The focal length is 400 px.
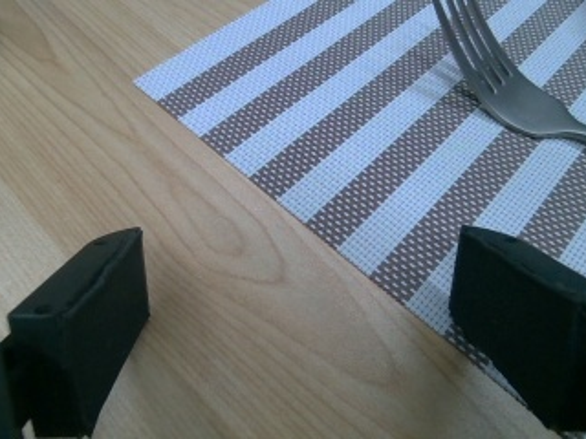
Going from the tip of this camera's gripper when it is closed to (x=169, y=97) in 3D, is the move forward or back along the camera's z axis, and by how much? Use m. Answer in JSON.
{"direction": "forward", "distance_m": 0.023}

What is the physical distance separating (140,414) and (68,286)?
0.043 meters

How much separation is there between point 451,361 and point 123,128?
0.386ft

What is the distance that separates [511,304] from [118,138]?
0.384 ft

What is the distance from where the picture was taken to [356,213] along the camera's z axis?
0.386ft

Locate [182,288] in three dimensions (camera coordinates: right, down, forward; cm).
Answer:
(-2.9, 1.8, 10.3)

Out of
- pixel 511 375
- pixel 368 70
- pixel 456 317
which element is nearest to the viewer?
pixel 511 375

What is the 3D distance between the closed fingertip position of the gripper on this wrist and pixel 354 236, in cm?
1.6

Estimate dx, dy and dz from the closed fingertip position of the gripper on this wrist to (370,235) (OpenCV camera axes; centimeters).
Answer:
(2.1, -0.2, 0.2)

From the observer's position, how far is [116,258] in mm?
71

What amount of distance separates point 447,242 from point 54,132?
12.7 cm

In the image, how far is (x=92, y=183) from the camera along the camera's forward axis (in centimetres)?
11.7

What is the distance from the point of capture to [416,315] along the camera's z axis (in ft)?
0.341

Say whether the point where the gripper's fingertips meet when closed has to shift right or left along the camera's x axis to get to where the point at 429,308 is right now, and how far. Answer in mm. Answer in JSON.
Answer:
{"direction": "right", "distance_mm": 34}

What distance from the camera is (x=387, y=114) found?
0.138m

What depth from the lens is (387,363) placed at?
0.320 feet

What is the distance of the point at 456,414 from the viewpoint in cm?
9.3

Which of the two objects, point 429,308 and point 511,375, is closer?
point 511,375

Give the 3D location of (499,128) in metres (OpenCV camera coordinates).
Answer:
(0.069, -0.030, 0.137)

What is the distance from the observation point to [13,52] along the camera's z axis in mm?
143

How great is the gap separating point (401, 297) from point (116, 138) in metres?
0.100

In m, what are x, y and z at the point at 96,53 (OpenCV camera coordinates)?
(-0.074, -0.063, 0.145)

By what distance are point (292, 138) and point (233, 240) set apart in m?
0.041

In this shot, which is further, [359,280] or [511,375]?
[359,280]

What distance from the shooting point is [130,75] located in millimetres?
140

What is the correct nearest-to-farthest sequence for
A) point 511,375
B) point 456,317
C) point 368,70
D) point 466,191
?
point 511,375 < point 456,317 < point 466,191 < point 368,70
